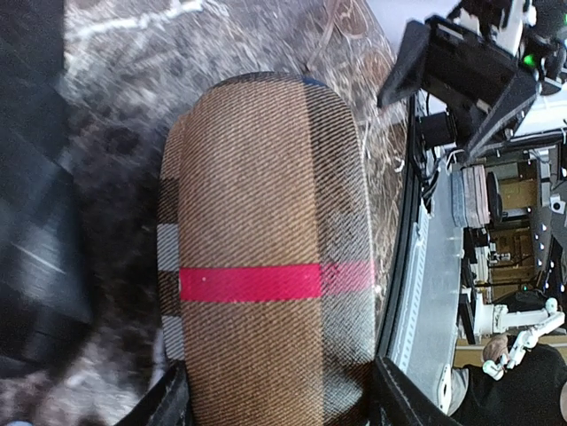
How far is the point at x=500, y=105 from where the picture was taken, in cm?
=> Around 15.2 centimeters.
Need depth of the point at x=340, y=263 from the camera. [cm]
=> I'd estimate 8.3 centimeters.
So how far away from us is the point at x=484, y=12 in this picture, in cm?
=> Maybe 13.3 centimeters.
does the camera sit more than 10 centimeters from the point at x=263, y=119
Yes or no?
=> no
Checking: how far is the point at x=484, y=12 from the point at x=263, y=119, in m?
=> Somewhere around 0.178 meters.
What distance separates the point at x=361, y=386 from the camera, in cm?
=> The point at x=361, y=386 sits about 8.1 centimeters away.
